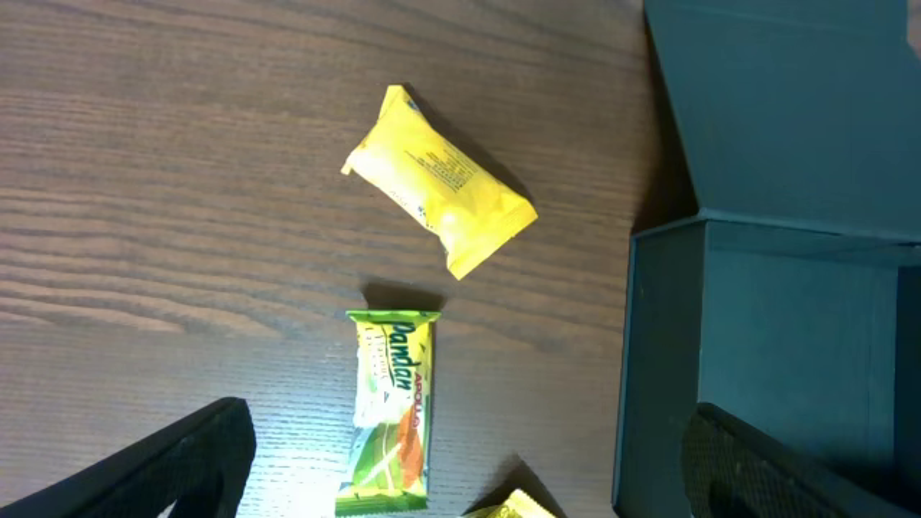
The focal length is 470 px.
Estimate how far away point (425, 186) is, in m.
0.272
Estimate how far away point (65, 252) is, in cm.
28.3
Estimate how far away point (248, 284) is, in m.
0.291
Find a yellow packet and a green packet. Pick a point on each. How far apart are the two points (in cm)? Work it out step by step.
Yellow packet: pixel (439, 183), depth ~ 27.1 cm
Green packet: pixel (390, 410), depth ~ 27.4 cm
Gap in the image plane ~ 13.6 cm
Depth gap = 27.4 - 27.1 = 0.3 cm
Distance = sqrt(gap in the image plane**2 + depth gap**2) = sqrt(13.6**2 + 0.3**2) = 13.6 cm
